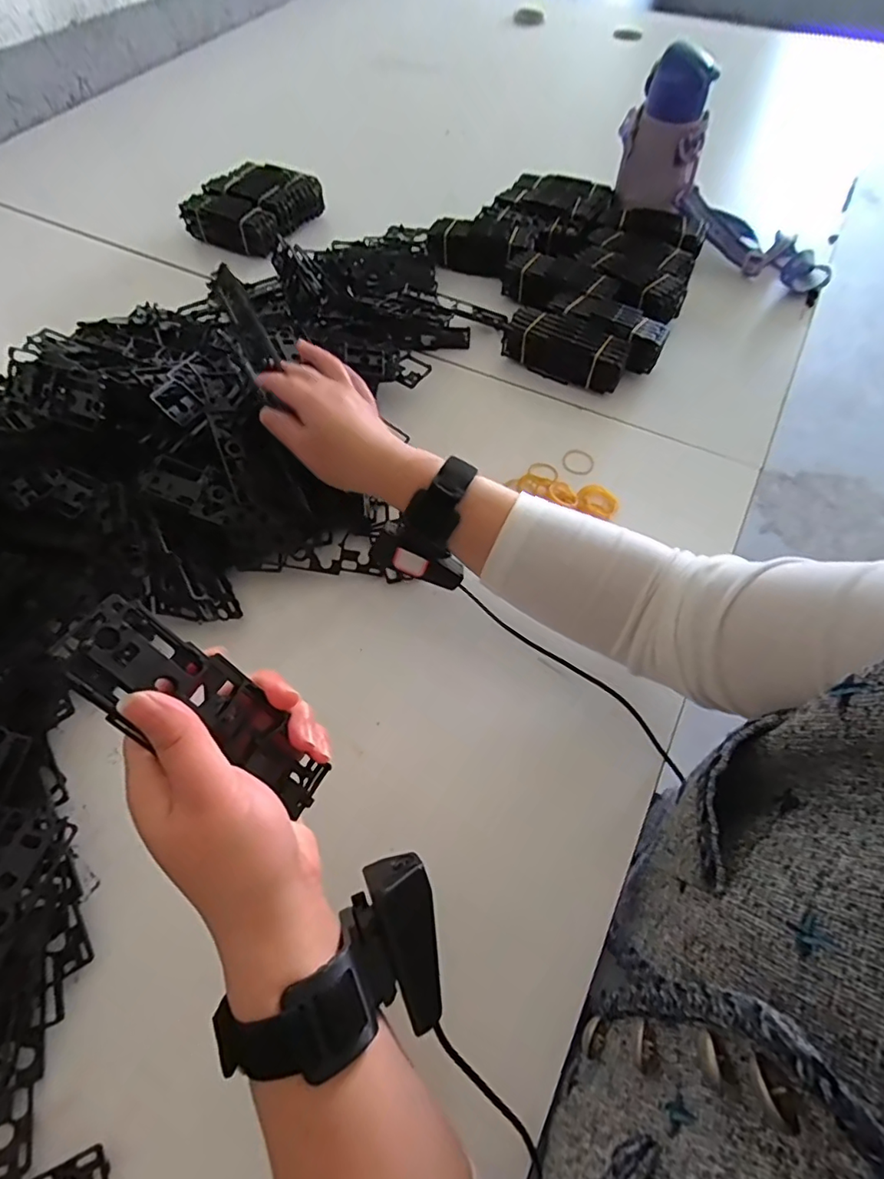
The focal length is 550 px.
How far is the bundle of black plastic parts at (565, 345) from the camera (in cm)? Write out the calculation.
Edge pixels: (505, 327), (624, 371)
True size: about 13.3 cm
Apparent size = sqrt((624 - 505)^2 + (371 - 327)^2) = 127 px
Distance from the camera = focal length * true size / apparent size = 550 * 13.3 / 127 = 57.6 cm
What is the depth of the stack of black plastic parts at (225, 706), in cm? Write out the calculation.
Edge pixels: (68, 628), (318, 787)
True size: about 13.3 cm
Apparent size = sqrt((318 - 68)^2 + (787 - 628)^2) = 296 px
Distance from the camera = focal length * true size / apparent size = 550 * 13.3 / 296 = 24.7 cm
